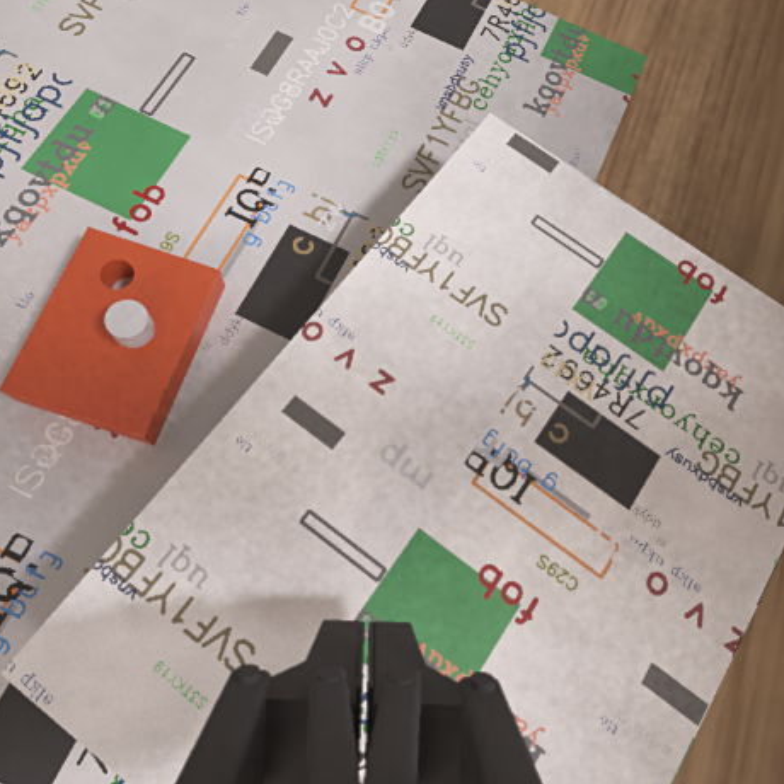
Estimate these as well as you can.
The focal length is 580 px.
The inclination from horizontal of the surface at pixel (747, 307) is 0 deg.
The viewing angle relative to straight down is 19 deg.
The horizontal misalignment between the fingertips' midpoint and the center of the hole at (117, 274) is 14.4 cm.
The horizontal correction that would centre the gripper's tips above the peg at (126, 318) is 12.3 cm.
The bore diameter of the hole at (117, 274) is 1.1 cm.
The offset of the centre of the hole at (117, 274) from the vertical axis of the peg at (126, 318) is 2.2 cm.
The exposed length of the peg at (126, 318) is 0.8 cm.
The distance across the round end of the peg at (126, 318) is 1.3 cm.
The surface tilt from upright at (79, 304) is 90 deg.
